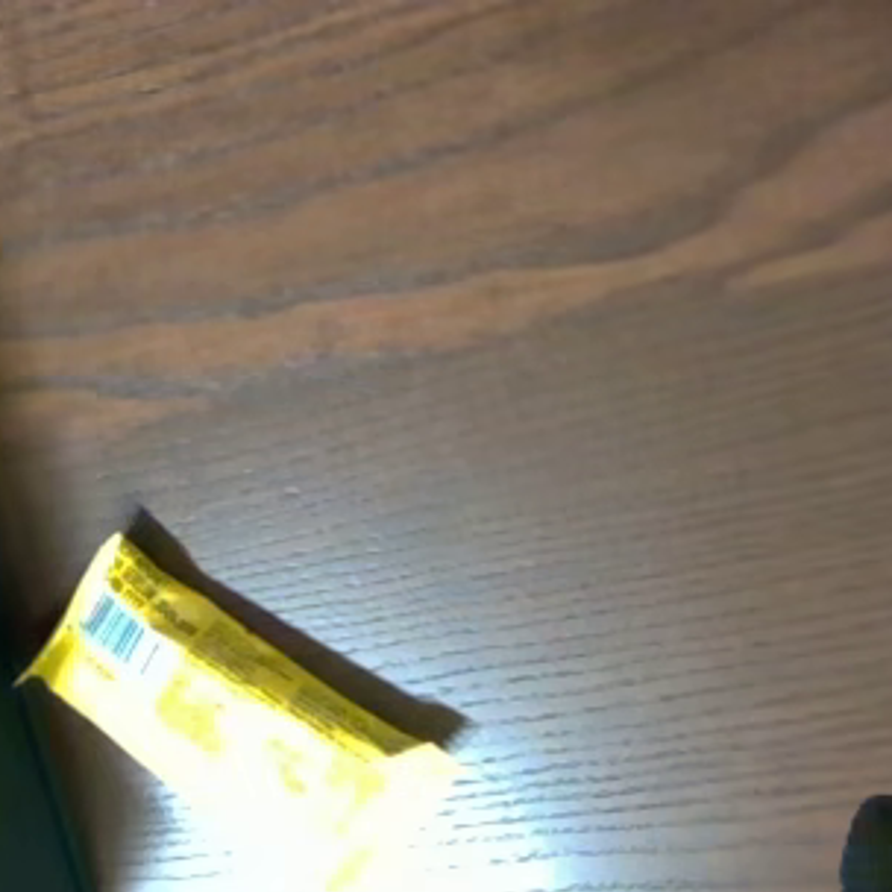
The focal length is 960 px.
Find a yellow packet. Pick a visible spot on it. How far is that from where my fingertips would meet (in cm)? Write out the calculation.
Where the fingertips would meet: at (368, 874), depth: about 9.5 cm
Yellow packet: at (239, 729), depth: about 26.2 cm
Ahead = object depth - fingertip depth = 26.2 - 9.5 = 16.7 cm
Right of the fingertips: about -3.6 cm
Down from the fingertips: about 2.2 cm
Total distance = sqrt(ahead^2 + right^2 + down^2) = sqrt(16.7^2 + (-3.6)^2 + 2.2^2) = 17.2 cm
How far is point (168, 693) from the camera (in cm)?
26.4
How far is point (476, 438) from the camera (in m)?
0.25
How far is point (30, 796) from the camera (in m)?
0.28
